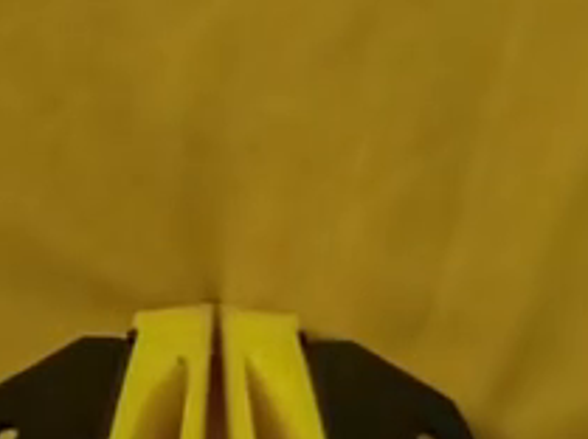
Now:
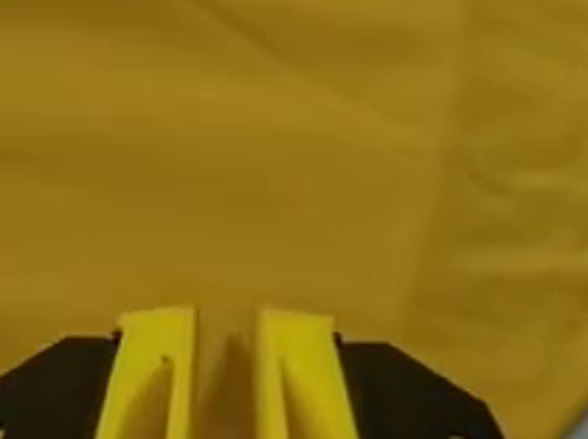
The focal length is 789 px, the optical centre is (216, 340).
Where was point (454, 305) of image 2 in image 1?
out of view
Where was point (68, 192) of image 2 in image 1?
out of view
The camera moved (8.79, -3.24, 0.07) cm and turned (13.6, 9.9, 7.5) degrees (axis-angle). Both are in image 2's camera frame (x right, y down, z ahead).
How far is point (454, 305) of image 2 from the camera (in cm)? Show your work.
In image 1: out of view, so can't triangulate
Depth: about 26.3 cm
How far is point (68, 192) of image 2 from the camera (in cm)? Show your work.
In image 1: out of view, so can't triangulate
Depth: about 23.0 cm
